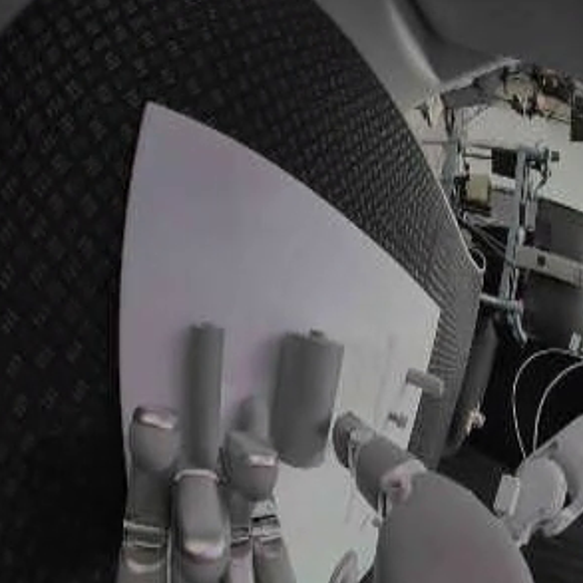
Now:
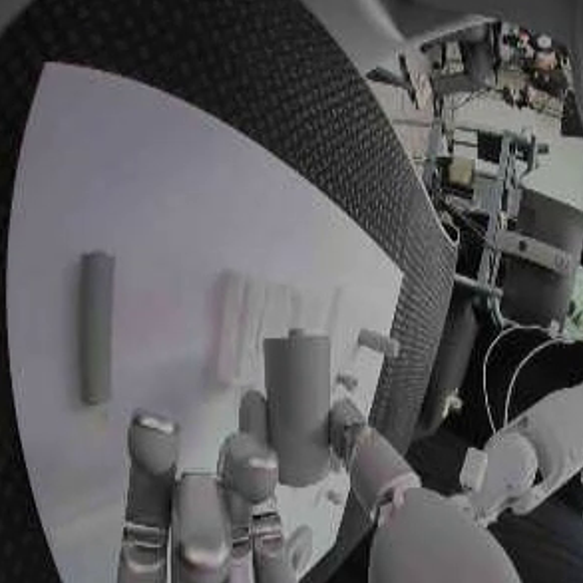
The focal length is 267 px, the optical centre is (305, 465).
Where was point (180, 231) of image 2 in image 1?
[270, 290]
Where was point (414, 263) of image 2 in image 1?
[445, 292]
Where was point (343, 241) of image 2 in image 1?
[393, 287]
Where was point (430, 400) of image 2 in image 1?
[457, 420]
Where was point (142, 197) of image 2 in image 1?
[239, 257]
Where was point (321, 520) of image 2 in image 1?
[365, 543]
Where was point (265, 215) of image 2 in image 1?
[336, 271]
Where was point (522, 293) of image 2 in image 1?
[542, 307]
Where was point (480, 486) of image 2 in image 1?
[513, 511]
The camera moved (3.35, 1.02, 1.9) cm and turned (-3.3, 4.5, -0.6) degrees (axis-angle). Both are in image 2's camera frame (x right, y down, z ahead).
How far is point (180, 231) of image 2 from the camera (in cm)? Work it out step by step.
In image 1: (270, 290)
Lens distortion: too large to triangulate
Depth ≈ 10.1 cm
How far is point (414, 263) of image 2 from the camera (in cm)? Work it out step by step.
In image 1: (445, 292)
Lens distortion: too large to triangulate
Depth ≈ 33.9 cm
